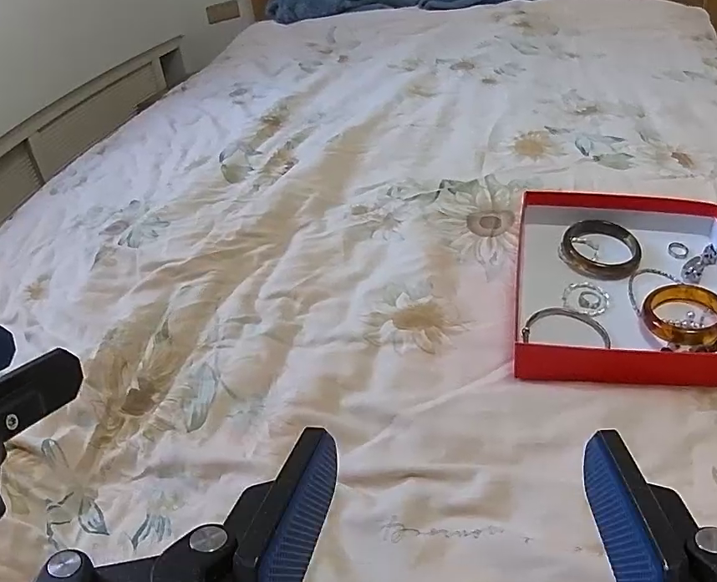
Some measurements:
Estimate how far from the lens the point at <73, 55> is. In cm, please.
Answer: about 160.9 cm
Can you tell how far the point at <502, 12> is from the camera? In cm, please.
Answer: about 126.1 cm
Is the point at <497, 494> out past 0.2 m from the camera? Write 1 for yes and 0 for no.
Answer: 1
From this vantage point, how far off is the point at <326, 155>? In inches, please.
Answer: about 27.2 in
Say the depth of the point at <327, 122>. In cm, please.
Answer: about 87.5 cm
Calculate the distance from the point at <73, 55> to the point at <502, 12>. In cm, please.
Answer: about 154.4 cm
